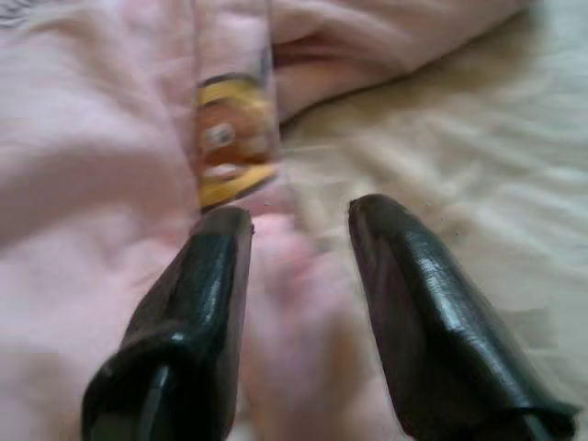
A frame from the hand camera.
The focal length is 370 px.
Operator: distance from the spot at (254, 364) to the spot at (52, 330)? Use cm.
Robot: Roughly 6.6 cm
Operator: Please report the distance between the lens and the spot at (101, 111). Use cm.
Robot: Roughly 17.0 cm
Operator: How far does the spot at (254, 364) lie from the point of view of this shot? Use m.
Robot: Roughly 0.111 m
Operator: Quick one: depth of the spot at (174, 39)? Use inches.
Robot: Roughly 8.2 in
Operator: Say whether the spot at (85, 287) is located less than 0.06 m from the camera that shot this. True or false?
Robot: False
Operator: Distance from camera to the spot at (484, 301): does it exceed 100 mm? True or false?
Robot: False
